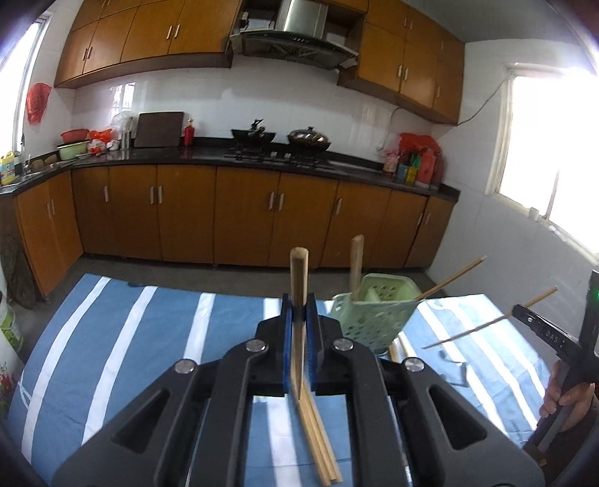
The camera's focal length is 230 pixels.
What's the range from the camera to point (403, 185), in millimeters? 1557 millimeters
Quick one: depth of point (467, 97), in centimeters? 135.2 centimeters
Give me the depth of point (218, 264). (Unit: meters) 1.605 meters
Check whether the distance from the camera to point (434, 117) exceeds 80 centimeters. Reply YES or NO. YES
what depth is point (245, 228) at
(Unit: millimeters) 1437 millimeters
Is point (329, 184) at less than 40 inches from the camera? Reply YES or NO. NO
